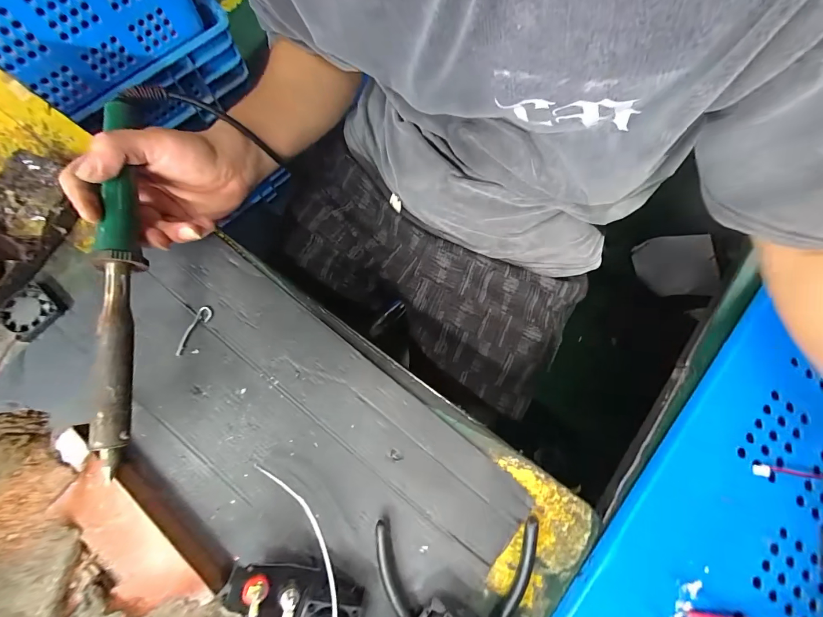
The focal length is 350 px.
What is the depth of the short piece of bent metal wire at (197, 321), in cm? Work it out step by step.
Edge pixels: (212, 307), (175, 353)
True span across the line of sight ≈ 5.2 cm
Apparent span = √((212 − 175)² + (353 − 307)²) = 59 px
Distance from the camera = focal length × true span / apparent span = 350 × 5.2 / 59 = 30.8 cm
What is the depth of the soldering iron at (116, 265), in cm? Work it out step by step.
Edge pixels: (121, 97), (111, 478)
True span across the line of sight ≈ 26.2 cm
Apparent span = √((121 − 111)² + (478 − 97)²) = 381 px
Distance from the camera = focal length × true span / apparent span = 350 × 26.2 / 381 = 24.1 cm
